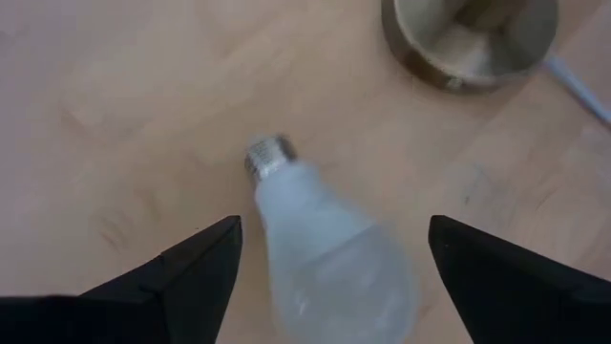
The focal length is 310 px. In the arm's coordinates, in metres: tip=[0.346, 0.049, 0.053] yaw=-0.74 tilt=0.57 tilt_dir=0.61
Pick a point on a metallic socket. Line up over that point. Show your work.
Metallic socket: at (281, 152)
Spot straight below the gripper: (315, 231)
Gap right in the picture ≈ -0.018 m
Gap up in the picture ≈ 0.038 m
Picture right, in the arm's axes = (cos(yaw), sin(yaw)) = (cos(-0.74), sin(-0.74)) = (0.738, -0.674)
Picture up, in the arm's axes = (-sin(yaw), cos(yaw)) = (0.674, 0.738)
Move = gap right × picture right + gap up × picture up = -0.018 × (0.738, -0.674) + 0.038 × (0.674, 0.738) = (0.012, 0.040) m
Target = tip + move = (0.346, 0.049) + (0.012, 0.040) = (0.358, 0.089) m
Distance to move = √(0.012² + 0.040²) = 0.042 m
Lined up to begin with (within 0.02 m)? 0.042 ≥ 0.02, so no
